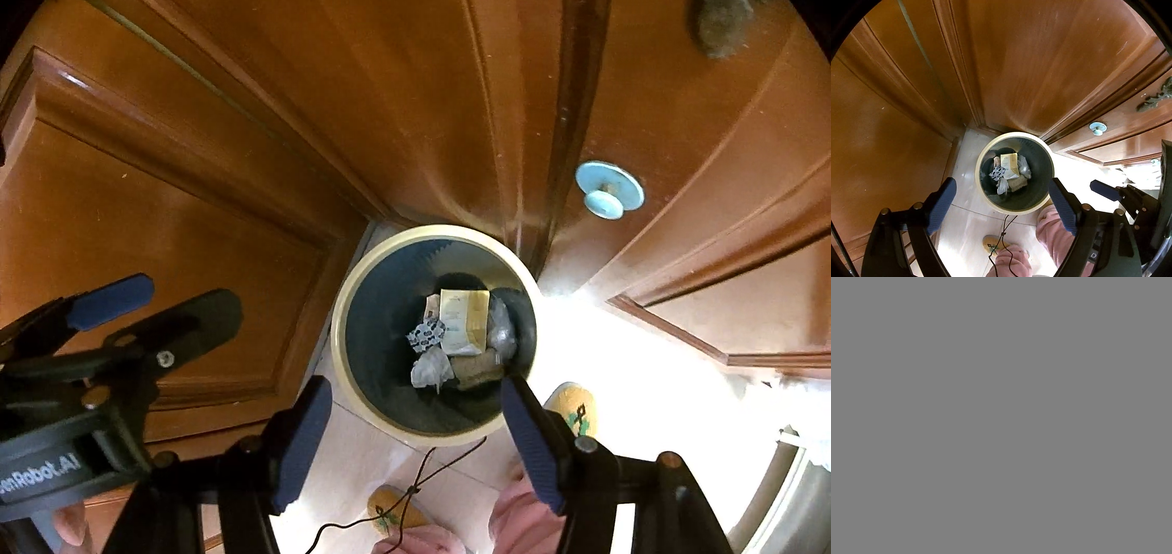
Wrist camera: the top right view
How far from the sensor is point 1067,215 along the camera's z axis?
7.1cm

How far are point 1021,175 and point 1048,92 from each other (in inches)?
16.66

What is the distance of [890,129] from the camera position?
0.140 meters

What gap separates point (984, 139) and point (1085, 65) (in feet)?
1.648

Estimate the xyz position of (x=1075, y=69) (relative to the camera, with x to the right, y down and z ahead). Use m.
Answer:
(0.086, -0.086, 0.114)

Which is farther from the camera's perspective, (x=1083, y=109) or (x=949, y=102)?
(x=949, y=102)

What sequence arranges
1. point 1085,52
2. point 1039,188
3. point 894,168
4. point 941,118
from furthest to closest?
point 1039,188 → point 941,118 → point 894,168 → point 1085,52

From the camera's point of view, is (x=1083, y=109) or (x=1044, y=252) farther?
(x=1044, y=252)

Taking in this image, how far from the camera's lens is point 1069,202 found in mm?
74

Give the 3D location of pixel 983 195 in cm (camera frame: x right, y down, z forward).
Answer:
(-4.2, 13.1, 31.6)

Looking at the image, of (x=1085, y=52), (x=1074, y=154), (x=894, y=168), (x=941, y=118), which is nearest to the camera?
(x=1085, y=52)

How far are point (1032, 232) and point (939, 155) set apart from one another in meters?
0.530

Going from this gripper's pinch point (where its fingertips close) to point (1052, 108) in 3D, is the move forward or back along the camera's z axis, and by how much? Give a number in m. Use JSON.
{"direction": "forward", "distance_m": 0.081}

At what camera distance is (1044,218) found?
0.440m

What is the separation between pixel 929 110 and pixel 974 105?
112 mm

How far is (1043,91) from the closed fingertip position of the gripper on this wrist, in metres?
0.141

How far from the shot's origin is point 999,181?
0.485 m

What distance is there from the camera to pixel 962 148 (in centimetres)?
56.0

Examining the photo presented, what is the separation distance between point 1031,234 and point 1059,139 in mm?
474

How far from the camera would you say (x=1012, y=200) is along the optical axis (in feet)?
1.444

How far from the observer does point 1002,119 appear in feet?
1.107

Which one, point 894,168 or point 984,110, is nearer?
point 894,168

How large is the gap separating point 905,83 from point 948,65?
0.075m

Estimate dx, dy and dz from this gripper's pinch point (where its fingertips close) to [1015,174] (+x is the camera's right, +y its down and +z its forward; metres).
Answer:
(0.062, 0.090, 0.403)

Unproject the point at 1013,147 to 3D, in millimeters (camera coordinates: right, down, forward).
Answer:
(49, 10, 481)

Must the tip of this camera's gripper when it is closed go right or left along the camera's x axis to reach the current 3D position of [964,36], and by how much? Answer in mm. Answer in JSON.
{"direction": "left", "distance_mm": 43}

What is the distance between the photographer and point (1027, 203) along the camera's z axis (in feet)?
1.255
